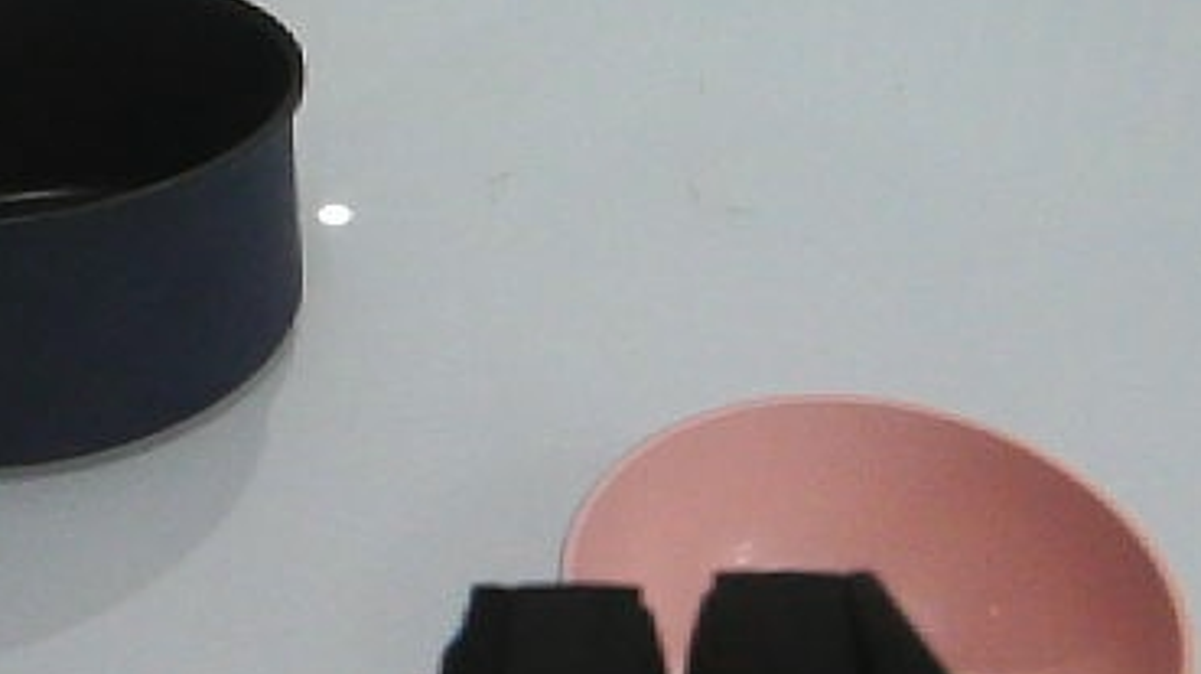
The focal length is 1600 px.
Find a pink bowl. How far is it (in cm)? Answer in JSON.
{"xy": [1033, 594], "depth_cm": 39.1}
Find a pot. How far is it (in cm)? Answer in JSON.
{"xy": [1, 239], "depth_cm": 40.5}
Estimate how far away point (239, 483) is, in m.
0.45
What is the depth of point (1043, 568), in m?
0.39
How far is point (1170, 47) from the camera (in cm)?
74.7
